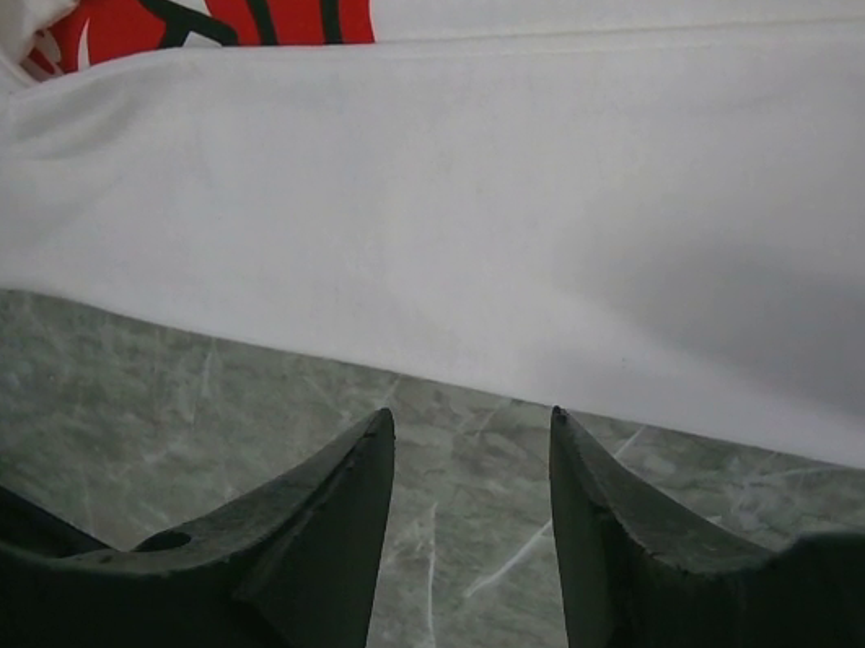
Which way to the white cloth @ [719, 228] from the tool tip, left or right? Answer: Right.
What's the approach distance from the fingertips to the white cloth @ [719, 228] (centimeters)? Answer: Around 5.3 centimetres.
